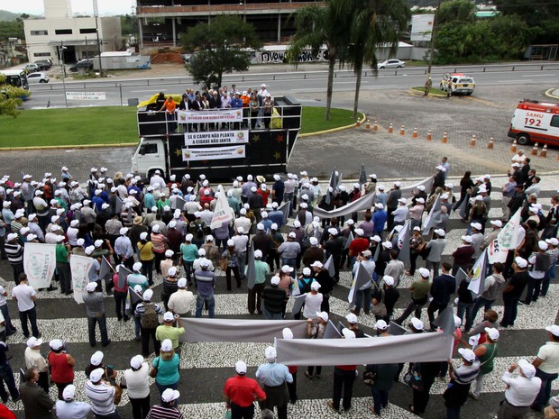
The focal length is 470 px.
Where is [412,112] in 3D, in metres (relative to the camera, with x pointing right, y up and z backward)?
(9.01, 6.60, -31.62)

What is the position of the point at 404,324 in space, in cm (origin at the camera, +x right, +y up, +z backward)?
(265, -245, -991)

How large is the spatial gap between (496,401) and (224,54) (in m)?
27.0

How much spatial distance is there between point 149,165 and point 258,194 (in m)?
5.91

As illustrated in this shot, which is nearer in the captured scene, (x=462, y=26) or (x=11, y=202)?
(x=11, y=202)

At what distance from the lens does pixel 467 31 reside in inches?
2104

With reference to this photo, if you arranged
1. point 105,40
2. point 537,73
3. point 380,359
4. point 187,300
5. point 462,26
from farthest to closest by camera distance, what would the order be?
point 105,40, point 462,26, point 537,73, point 187,300, point 380,359

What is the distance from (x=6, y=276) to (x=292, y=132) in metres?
10.9

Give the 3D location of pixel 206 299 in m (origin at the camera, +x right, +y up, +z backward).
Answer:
(-1.50, -1.84, -9.55)

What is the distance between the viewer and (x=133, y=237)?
1133cm

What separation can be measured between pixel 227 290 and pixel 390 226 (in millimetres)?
5574

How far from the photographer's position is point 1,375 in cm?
747

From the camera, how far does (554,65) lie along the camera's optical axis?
5112 centimetres

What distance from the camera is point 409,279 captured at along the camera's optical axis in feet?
38.2

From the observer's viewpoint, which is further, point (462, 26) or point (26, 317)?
point (462, 26)

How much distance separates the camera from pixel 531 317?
33.2 ft

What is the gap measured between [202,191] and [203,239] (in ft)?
7.21

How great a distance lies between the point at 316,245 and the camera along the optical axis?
34.9 feet

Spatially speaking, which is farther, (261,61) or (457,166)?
(261,61)

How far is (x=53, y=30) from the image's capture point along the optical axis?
2985 inches

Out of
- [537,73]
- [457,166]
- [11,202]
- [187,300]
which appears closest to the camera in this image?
[187,300]

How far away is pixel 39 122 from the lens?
29484 millimetres

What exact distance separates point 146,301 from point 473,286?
6.19 meters
